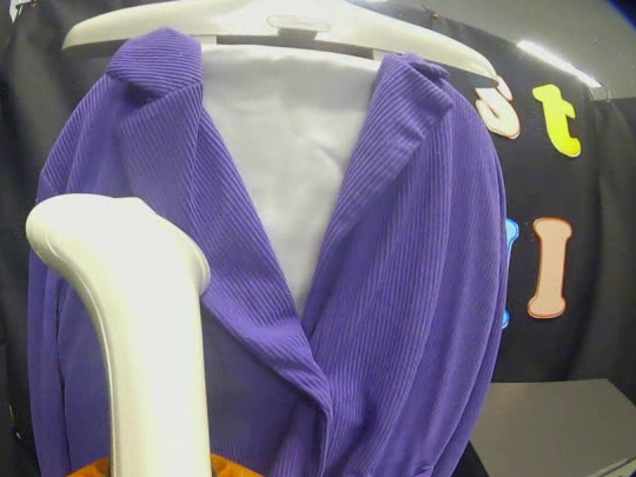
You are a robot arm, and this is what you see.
[request] Depth of the point at (x=223, y=372) from the viewer (m)? Just the number.
[reply] 0.219
[request] Can you tell how far the point at (x=196, y=209) is from the camera (m)? Just the number.
[reply] 0.218
[request] The point at (x=474, y=358) and the point at (x=19, y=448): which one is nearer to the camera?
[reply] point at (x=474, y=358)
